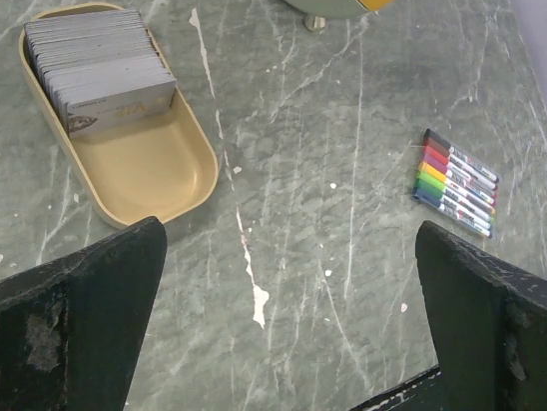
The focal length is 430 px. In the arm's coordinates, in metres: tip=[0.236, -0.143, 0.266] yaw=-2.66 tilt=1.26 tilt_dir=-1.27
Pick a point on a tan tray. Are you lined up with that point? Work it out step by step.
Tan tray: pixel (144, 163)
Going straight down, the gripper lands at: (144, 278)
Gap right in the picture: about -0.014 m
Gap up in the picture: about 0.099 m
Picture right, in the arm's axes = (cos(yaw), sin(yaw)) = (cos(-2.66), sin(-2.66)) = (-0.886, -0.463)
Picture up, in the arm's axes = (-sin(yaw), cos(yaw)) = (0.463, -0.886)
Move = gap right * picture right + gap up * picture up = -0.014 * (-0.886, -0.463) + 0.099 * (0.463, -0.886) = (0.058, -0.081) m
Goal = tip + move = (0.236, -0.143) + (0.058, -0.081) = (0.294, -0.224) m
Distance to move = sqrt(0.058^2 + (-0.081)^2) = 0.100 m
Lined up (within 0.02 m)? 0.100 >= 0.02, so no
